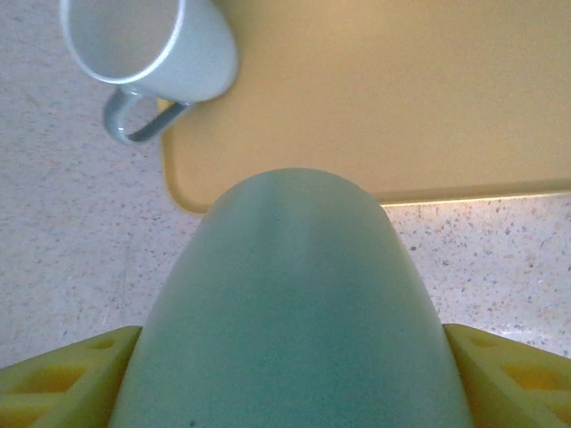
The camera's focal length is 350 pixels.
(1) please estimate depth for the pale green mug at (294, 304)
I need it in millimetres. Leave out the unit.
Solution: 64
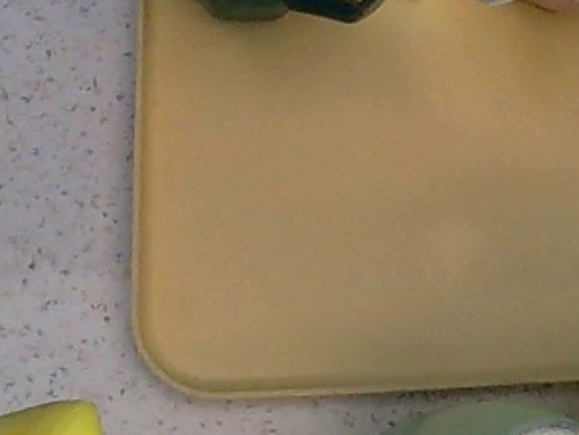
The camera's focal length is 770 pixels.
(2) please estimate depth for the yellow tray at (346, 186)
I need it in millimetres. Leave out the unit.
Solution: 360
